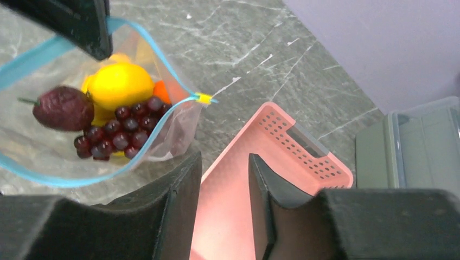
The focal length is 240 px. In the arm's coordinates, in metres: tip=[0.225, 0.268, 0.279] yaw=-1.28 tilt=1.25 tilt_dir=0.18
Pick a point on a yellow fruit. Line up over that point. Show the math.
Yellow fruit: pixel (120, 85)
Spot straight below the gripper: (181, 196)
Gap right in the image ≈ -0.099 m
Gap up in the image ≈ 0.123 m
Image right, in the arm's axes = (cos(yaw), sin(yaw)) = (cos(-1.28), sin(-1.28)) = (0.287, -0.958)
Image up, in the arm's axes = (-sin(yaw), cos(yaw)) = (0.958, 0.287)
Move = gap right * image right + gap up * image up = -0.099 * (0.287, -0.958) + 0.123 * (0.958, 0.287) = (0.089, 0.130) m
New position = tip + move = (0.225, 0.268) + (0.089, 0.130) = (0.314, 0.398) m
Length of the move = sqrt(0.089^2 + 0.130^2) = 0.158 m
Lined up to begin with (within 0.02 m)? 0.158 >= 0.02, so no
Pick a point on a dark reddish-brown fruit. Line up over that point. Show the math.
Dark reddish-brown fruit: pixel (63, 111)
Spot straight below the gripper: (181, 196)
Gap right in the image ≈ -0.149 m
Gap up in the image ≈ 0.076 m
Image right, in the arm's axes = (cos(yaw), sin(yaw)) = (cos(-1.28), sin(-1.28)) = (0.287, -0.958)
Image up, in the arm's axes = (-sin(yaw), cos(yaw)) = (0.958, 0.287)
Move = gap right * image right + gap up * image up = -0.149 * (0.287, -0.958) + 0.076 * (0.958, 0.287) = (0.030, 0.165) m
New position = tip + move = (0.225, 0.268) + (0.030, 0.165) = (0.255, 0.433) m
Length of the move = sqrt(0.030^2 + 0.165^2) = 0.168 m
Lined up to begin with (within 0.02 m)? 0.168 >= 0.02, so no
